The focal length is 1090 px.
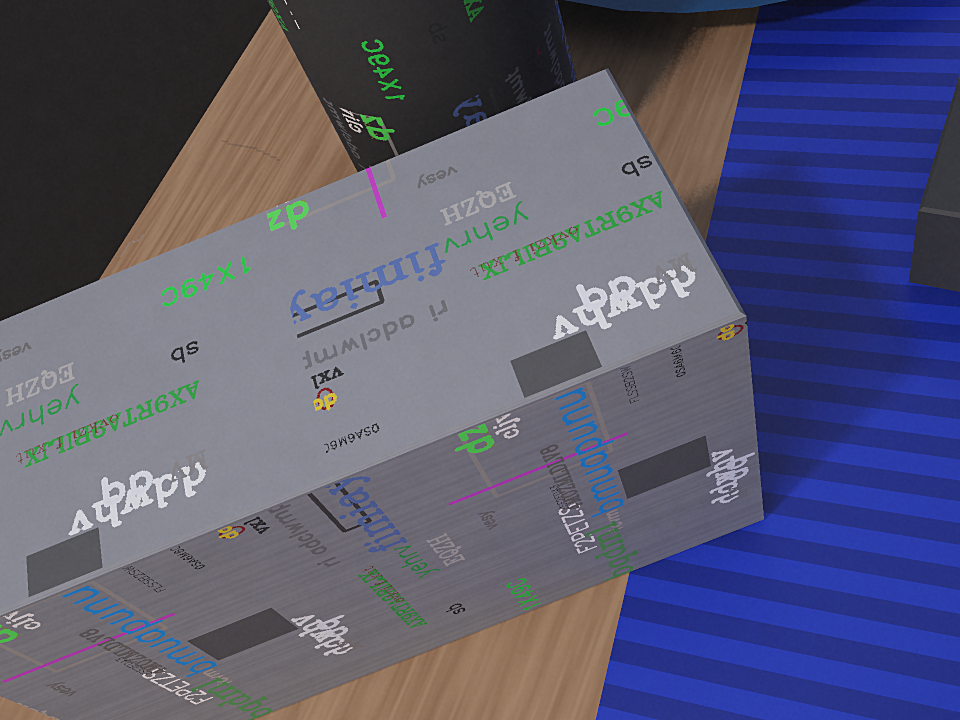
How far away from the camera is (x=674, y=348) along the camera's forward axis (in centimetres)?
18.4

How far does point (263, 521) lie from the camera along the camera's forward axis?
0.19 meters

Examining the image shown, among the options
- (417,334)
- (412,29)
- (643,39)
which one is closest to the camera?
(417,334)

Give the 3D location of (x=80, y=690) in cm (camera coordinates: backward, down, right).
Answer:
(-22.2, 6.7, -8.1)

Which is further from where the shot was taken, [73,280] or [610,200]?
[73,280]

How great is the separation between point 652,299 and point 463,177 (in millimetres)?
48

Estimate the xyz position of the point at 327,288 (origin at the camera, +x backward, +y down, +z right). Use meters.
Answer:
(-0.207, -0.014, -0.029)

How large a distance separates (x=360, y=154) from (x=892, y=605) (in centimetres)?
17.5

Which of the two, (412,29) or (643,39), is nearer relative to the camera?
(412,29)

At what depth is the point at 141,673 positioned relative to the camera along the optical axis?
22.4 cm

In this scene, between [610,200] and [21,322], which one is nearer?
[610,200]

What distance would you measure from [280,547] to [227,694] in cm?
6.5

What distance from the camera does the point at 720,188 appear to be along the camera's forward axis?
30.8cm

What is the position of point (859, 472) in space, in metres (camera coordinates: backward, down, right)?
(-0.256, 0.026, 0.089)

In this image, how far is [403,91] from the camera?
0.872 feet

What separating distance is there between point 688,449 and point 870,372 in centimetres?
7.8

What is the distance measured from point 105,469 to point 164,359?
2.4cm

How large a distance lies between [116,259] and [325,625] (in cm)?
17.4

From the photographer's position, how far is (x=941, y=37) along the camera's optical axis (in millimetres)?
316

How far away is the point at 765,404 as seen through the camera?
0.27 m

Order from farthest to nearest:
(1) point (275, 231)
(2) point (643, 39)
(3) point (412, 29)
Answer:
(2) point (643, 39) → (3) point (412, 29) → (1) point (275, 231)

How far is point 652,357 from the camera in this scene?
7.24 inches

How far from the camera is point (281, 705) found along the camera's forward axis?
260mm
